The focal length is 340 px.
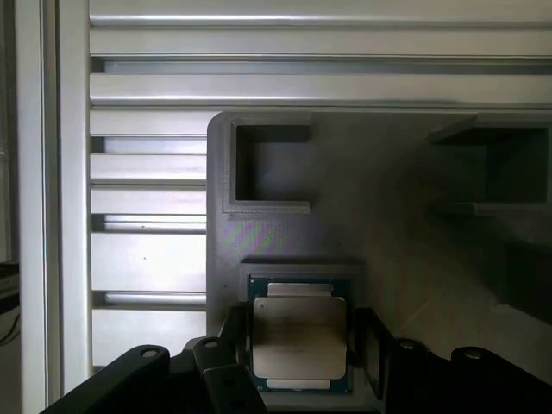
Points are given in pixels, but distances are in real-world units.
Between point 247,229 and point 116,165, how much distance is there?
75 millimetres

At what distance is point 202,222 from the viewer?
0.170m

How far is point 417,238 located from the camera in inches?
6.34

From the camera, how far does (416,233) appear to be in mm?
161

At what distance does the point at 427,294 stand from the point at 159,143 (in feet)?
0.496

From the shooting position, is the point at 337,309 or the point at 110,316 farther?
the point at 110,316

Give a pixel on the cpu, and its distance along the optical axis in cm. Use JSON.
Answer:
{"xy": [299, 335], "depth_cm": 14.6}

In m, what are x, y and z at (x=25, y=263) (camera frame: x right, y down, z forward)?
(-0.126, 0.027, 0.169)

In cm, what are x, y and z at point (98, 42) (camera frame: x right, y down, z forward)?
(-8.8, -8.4, 16.7)

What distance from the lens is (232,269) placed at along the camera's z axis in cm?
16.2

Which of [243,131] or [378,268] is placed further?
[378,268]

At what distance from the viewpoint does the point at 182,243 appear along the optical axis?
170 mm

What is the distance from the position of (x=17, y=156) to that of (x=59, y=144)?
0.071 feet

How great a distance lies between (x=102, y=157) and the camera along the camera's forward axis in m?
0.170

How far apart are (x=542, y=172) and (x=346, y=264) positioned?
0.083m

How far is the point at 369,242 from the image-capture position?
6.37 inches

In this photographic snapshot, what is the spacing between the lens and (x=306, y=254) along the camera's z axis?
16.2cm
